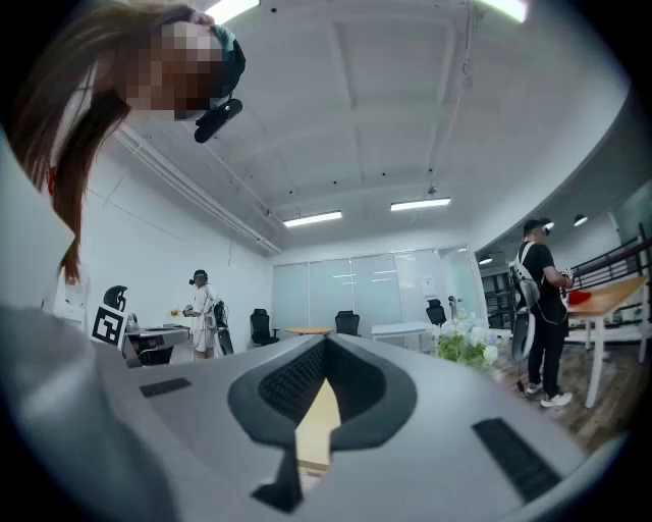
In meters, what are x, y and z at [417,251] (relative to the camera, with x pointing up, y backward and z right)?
(0.144, -3.325, 2.169)

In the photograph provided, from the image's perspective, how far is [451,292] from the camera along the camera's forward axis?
9.544 feet

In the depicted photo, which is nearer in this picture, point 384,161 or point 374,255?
point 384,161

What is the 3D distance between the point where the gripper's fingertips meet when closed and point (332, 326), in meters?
3.513

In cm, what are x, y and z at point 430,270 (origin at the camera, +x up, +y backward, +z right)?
(-30.4, -310.9, 239.5)

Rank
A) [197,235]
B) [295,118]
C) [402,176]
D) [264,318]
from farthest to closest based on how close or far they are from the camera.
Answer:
[264,318], [402,176], [197,235], [295,118]

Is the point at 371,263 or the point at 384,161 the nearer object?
the point at 384,161

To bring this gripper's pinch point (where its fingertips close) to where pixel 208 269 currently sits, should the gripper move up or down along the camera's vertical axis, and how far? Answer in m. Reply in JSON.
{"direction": "down", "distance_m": 0.176}

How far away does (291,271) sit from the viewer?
3.962m

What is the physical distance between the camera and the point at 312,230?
421.8 centimetres

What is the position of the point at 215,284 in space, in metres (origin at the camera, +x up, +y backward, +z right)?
(-0.529, -2.555, -2.110)

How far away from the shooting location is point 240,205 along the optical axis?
127.34 inches

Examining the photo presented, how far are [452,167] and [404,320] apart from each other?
3409 millimetres

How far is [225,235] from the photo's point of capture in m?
2.924

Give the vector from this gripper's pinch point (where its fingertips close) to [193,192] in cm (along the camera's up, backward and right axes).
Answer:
(104.8, -169.9, -201.4)

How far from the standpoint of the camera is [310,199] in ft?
10.569

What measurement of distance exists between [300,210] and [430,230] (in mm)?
3331

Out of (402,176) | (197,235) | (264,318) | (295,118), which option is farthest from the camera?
(264,318)

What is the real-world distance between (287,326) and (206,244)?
8.476 feet

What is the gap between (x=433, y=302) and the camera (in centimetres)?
248.8

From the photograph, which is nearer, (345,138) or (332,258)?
(345,138)

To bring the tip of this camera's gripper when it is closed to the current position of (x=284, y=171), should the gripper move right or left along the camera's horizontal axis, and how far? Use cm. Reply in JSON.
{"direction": "left", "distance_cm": 80.0}

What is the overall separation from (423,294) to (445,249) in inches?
50.67

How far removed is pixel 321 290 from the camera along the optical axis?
361.1 cm

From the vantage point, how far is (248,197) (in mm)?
2903

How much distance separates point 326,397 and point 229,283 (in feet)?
10.148

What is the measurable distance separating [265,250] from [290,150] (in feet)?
8.961
